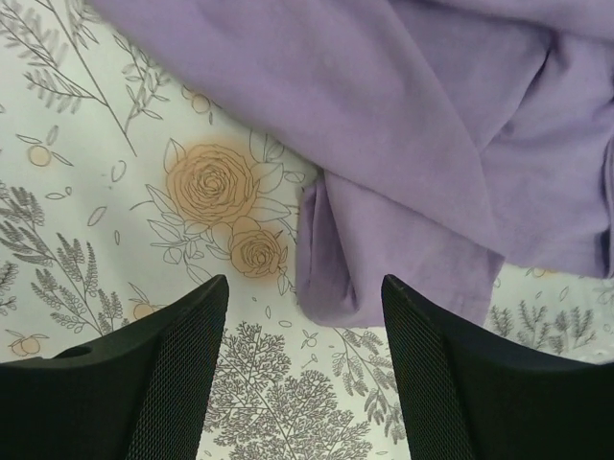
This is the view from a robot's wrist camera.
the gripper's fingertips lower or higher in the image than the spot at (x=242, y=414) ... higher
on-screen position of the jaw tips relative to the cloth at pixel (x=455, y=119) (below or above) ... below
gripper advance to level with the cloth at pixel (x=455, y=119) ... 3.4 inches
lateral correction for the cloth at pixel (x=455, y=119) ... right
